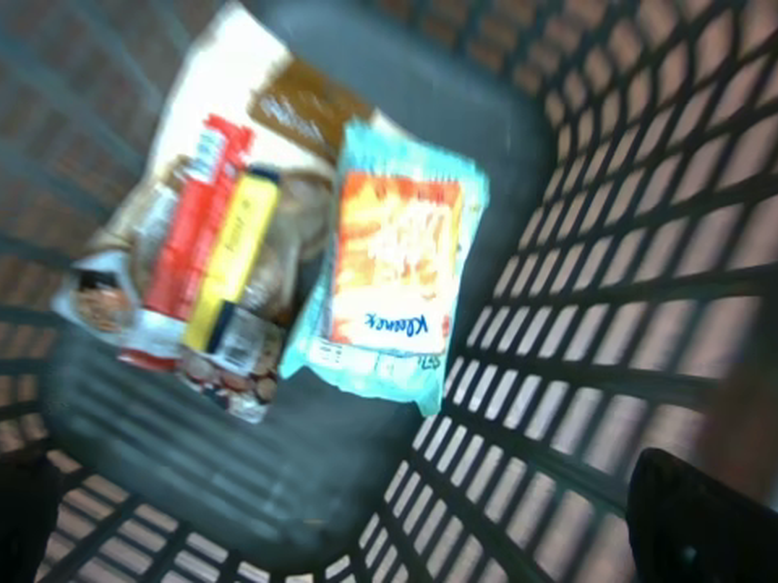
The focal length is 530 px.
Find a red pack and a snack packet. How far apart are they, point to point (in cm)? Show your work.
Red pack: at (192, 219), depth ≈ 31.6 cm
Snack packet: at (394, 268), depth ≈ 22.3 cm
Difference in the image plane ≈ 11.5 cm
Depth difference = 31.6 − 22.3 = 9.3 cm
Straight-line distance = √(difference in the image plane² + depth difference²) = √(11.5² + 9.3²) = 14.8 cm
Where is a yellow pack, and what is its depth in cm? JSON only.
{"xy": [235, 243], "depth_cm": 31.5}
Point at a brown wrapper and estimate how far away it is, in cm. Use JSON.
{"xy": [299, 114], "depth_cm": 32.4}
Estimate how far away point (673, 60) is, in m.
0.248
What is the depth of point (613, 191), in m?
0.259
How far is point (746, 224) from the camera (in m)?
0.163
